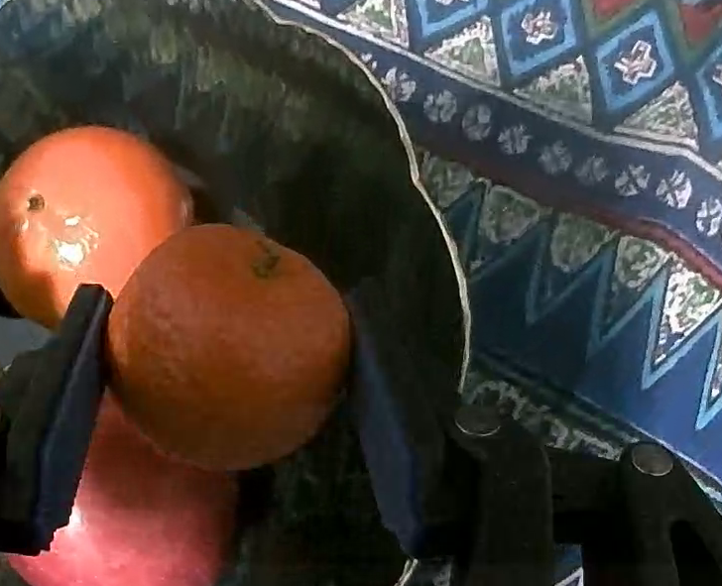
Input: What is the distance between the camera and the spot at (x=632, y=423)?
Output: about 15.8 cm
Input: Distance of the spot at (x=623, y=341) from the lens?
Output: about 15.8 cm
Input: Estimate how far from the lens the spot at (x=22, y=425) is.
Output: about 7.4 cm
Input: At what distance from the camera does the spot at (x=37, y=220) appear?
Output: about 15.1 cm
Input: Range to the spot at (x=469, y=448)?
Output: about 8.2 cm
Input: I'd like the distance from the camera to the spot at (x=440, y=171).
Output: about 19.2 cm
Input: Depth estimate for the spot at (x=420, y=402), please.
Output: about 9.1 cm
